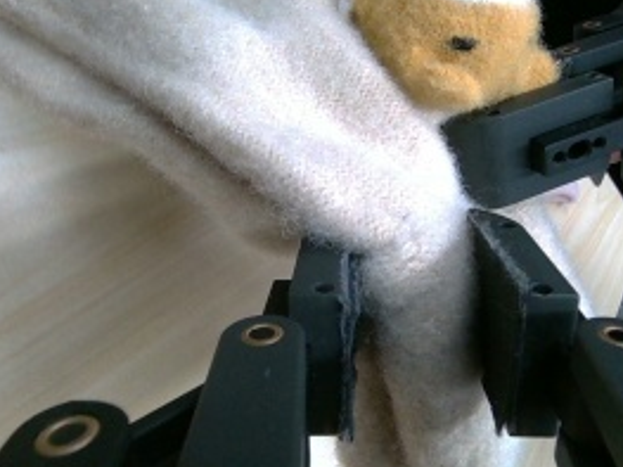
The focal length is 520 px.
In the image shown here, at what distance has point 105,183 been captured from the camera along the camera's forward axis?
0.19 meters

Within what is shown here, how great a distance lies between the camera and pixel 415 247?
0.09 meters

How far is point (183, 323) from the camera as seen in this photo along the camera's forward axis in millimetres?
191

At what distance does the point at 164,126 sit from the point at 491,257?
0.202 ft

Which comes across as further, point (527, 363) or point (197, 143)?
point (197, 143)

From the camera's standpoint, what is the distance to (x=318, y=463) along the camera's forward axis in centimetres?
19.9

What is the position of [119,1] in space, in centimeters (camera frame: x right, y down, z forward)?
(-3.2, -3.9, 8.8)

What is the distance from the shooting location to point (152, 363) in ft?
0.59

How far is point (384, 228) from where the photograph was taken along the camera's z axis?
0.09 m

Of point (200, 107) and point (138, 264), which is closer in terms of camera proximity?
point (200, 107)

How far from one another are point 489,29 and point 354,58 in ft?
0.14

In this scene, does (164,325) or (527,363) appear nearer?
(527,363)

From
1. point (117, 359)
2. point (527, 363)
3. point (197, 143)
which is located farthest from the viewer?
point (117, 359)

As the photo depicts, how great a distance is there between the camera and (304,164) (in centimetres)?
8.7

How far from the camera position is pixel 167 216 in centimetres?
20.2

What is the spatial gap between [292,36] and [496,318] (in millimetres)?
60

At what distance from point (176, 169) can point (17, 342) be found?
0.328 feet

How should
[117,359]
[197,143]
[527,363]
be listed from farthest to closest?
[117,359] > [197,143] > [527,363]

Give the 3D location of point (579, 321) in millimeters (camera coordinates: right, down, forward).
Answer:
(38, 13, 70)

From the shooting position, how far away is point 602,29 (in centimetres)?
14.4

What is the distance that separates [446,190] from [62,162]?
0.481 feet

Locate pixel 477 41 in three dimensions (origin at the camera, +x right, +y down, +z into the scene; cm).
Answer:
(3.5, -4.0, 10.3)

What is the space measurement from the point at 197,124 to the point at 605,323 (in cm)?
7.0
